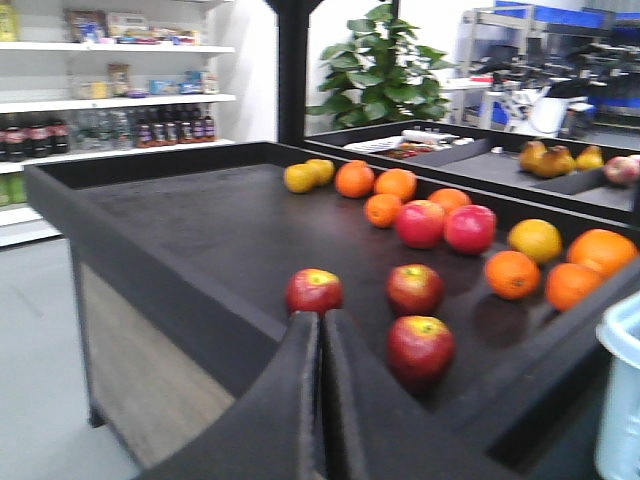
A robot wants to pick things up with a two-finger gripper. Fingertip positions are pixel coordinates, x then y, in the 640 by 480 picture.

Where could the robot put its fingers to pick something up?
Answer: [[378, 346], [463, 361]]

